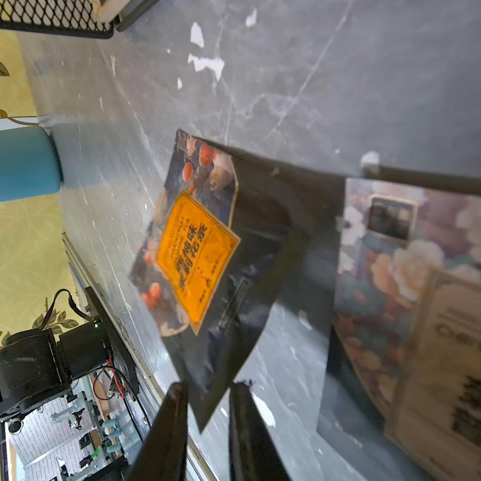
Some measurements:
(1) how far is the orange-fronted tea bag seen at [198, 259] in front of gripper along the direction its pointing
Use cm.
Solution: Roughly 2.0cm ahead of the tips.
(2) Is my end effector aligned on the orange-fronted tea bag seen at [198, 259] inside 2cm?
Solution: nope
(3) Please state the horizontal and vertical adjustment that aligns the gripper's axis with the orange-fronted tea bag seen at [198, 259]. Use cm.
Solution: Move 0.2cm to the left and 3.7cm up.
